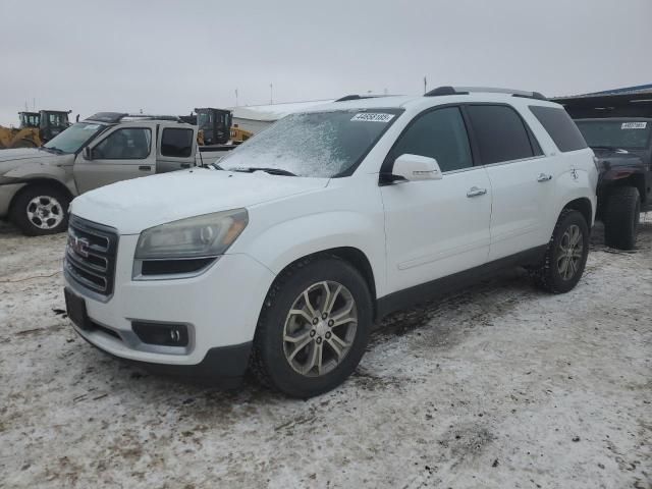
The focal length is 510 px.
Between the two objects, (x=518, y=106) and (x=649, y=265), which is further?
(x=649, y=265)

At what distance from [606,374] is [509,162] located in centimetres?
168

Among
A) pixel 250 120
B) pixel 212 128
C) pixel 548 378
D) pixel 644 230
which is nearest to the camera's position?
pixel 548 378

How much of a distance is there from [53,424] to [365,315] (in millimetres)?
1745

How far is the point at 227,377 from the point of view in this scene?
8.43ft

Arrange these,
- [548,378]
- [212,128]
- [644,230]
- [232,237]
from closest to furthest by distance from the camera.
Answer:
[232,237], [548,378], [644,230], [212,128]

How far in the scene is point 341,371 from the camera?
9.73 feet

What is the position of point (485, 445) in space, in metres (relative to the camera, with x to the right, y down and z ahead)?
(0.77, 0.97, 2.48)

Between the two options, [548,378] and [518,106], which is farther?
[518,106]

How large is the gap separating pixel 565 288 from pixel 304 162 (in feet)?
9.74

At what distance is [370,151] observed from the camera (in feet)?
10.3

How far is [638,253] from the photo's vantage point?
259 inches

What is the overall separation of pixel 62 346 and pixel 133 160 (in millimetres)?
4852

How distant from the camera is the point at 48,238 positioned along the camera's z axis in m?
7.12

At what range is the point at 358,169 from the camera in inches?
120

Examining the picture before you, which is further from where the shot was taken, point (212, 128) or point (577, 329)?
point (212, 128)

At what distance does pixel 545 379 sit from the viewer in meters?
3.13

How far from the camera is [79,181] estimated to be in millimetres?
7520

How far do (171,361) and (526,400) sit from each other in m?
1.94

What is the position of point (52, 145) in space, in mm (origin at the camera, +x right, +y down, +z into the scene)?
(-4253, -1544, 8000)

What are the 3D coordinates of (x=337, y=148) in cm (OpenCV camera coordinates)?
(7, -61, 328)

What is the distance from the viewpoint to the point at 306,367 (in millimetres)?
2824

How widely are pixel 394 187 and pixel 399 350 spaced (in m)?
1.15
